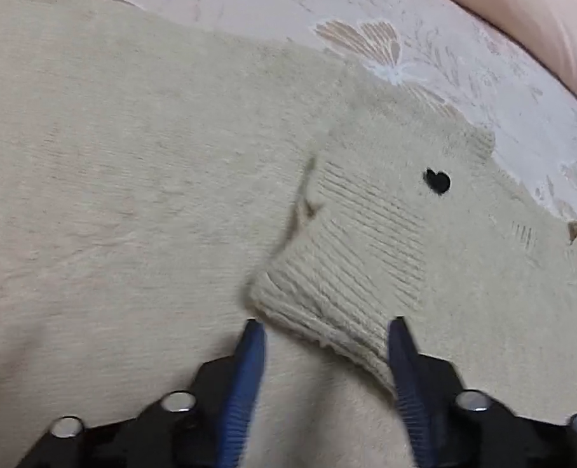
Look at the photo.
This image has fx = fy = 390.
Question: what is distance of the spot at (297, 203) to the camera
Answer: 7.4 inches

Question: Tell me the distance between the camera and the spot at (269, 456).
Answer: 5.0 inches

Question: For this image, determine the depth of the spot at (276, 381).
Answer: 5.7 inches

